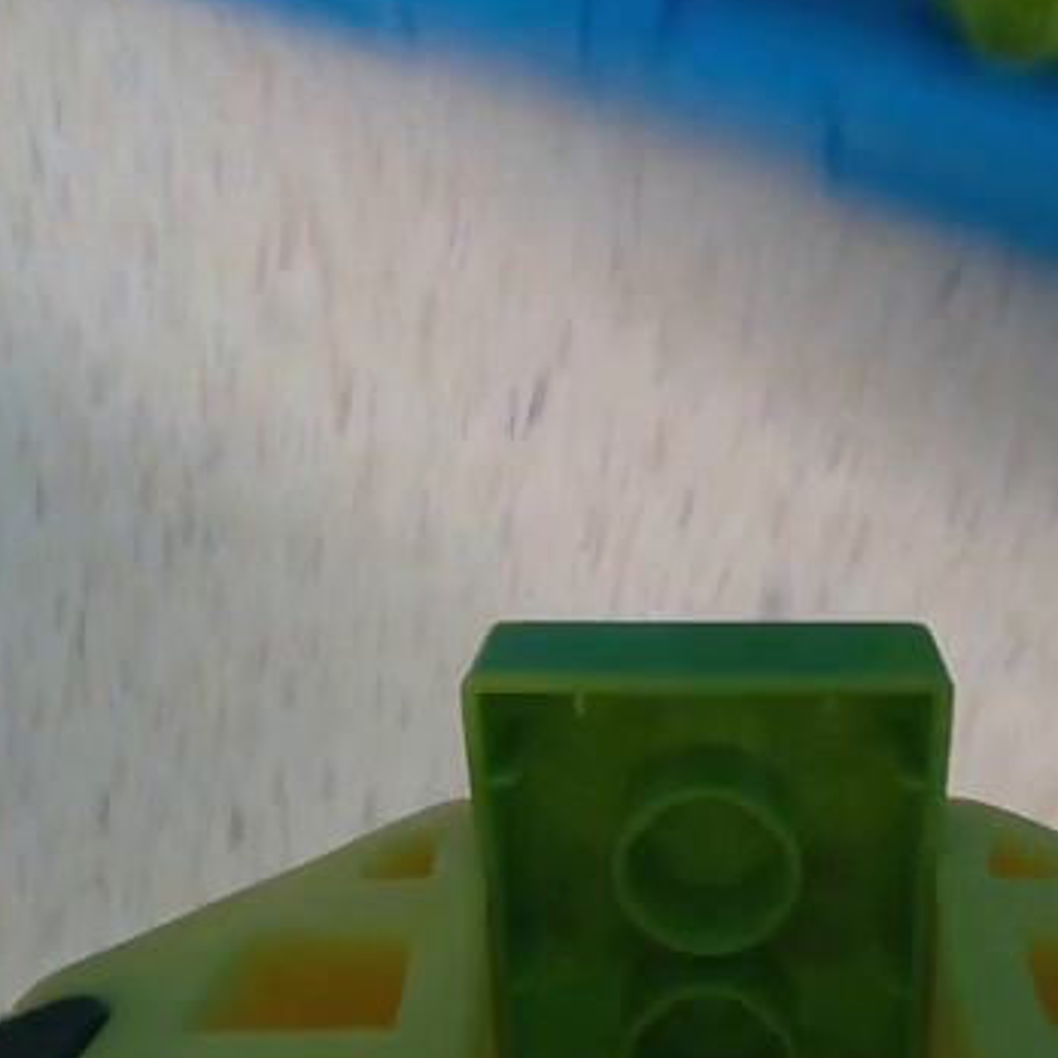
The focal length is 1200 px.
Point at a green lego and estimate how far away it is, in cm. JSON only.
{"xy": [709, 798], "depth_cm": 7.8}
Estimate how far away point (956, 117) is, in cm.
19.2
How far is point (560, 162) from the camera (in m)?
0.253
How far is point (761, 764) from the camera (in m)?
0.081
